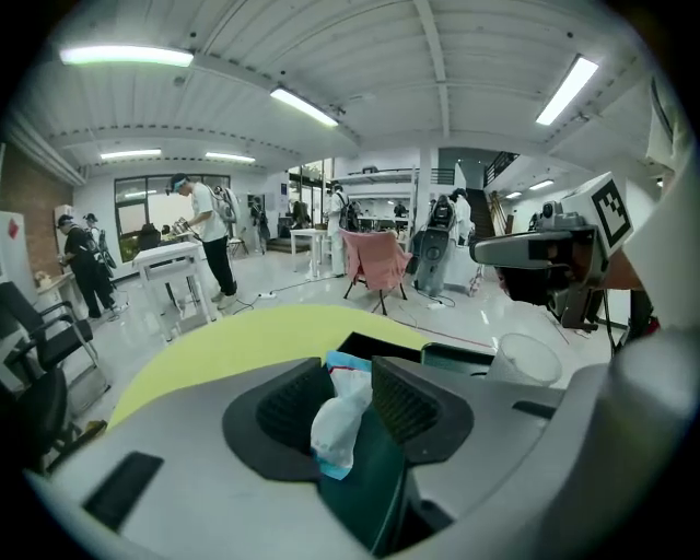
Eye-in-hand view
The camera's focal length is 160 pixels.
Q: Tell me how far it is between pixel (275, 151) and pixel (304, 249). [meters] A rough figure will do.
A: Around 3.07 meters, point to point.
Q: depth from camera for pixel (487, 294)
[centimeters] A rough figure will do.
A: I'd say 243 centimeters.
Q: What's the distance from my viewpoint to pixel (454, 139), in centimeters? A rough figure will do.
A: Estimated at 265 centimeters.
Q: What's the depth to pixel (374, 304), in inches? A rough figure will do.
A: Approximately 82 inches.
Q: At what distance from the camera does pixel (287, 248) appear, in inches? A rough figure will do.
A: Roughly 195 inches.
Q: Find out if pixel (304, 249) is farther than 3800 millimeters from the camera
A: Yes
